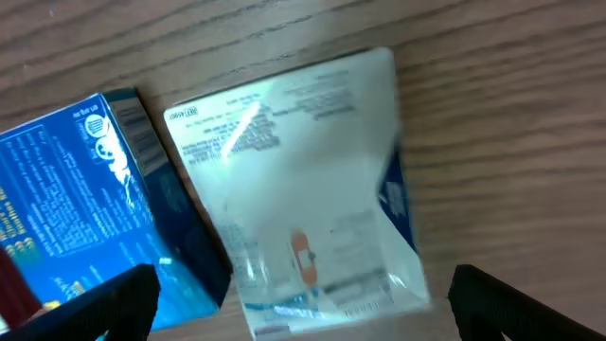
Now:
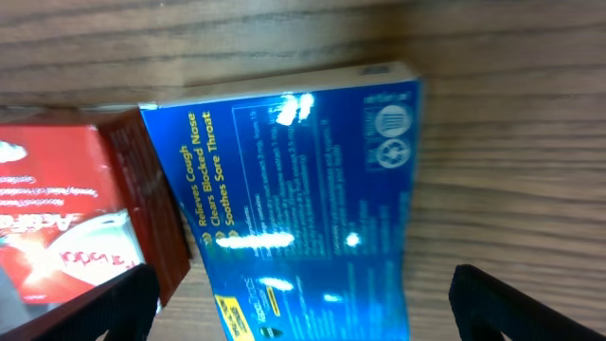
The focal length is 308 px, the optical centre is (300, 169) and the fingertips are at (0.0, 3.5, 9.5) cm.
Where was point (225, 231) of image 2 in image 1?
[22, 239]
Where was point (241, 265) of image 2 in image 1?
[43, 264]
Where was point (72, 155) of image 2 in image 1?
out of view
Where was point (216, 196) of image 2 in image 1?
[6, 212]
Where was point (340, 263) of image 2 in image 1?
[111, 243]
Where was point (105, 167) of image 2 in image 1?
out of view
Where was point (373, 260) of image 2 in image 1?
[133, 234]
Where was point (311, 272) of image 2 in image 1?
[96, 256]
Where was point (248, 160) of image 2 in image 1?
[17, 178]
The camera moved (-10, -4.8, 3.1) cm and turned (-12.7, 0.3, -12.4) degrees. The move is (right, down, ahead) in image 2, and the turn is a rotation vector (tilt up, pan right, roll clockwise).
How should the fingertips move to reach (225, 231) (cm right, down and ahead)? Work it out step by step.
Match in image 1: (22, 239)
Lens distortion: small
With the camera's turn undone = (22, 239) rotated by (12.7, -0.3, 12.4) degrees = (19, 109)
Disparity in x = 19 - 225 = -206 px
Pixels from centre = 19 - 300 = -281 px
Depth = (focal length * move right - pixels from centre * move ahead) / disparity = (308 * (-10) - (-281) * 3.1) / (-206) = (-3080 - (-871.1)) / (-206) = -2208.9 / (-206) = 10.7 cm
Right of the camera = (x - centre x) * depth / focal length = (225 - 300) * 10.7 / 308 = -2.6 cm
Down from the camera = (y - centre y) * depth / focal length = (231 - 169) * 10.7 / 308 = 2.2 cm
Offset = (right, down, depth) - fingertips = (-2.6, 2.2, 10.7) - (0.0, 3.5, 9.5) = (-2.6, -1.3, 1.2) cm
Would closing now pinch that exact spot? no
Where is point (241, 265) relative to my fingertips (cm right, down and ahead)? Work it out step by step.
Match in image 1: (43, 264)
Lens distortion: small
With the camera's turn undone = (43, 264) rotated by (12.7, -0.3, 12.4) degrees = (39, 138)
Disparity in x = 39 - 241 = -202 px
Pixels from centre = 39 - 300 = -261 px
Depth = (focal length * move right - pixels from centre * move ahead) / disparity = (308 * (-10) - (-261) * 3.1) / (-202) = (-3080 - (-809.1)) / (-202) = -2270.9 / (-202) = 11.2 cm
Right of the camera = (x - centre x) * depth / focal length = (241 - 300) * 11.2 / 308 = -2.1 cm
Down from the camera = (y - centre y) * depth / focal length = (265 - 169) * 11.2 / 308 = 3.5 cm
Offset = (right, down, depth) - fingertips = (-2.1, 3.5, 11.2) - (0.0, 3.5, 9.5) = (-2.1, 0.0, 1.7) cm
Would closing now pinch that exact spot? no
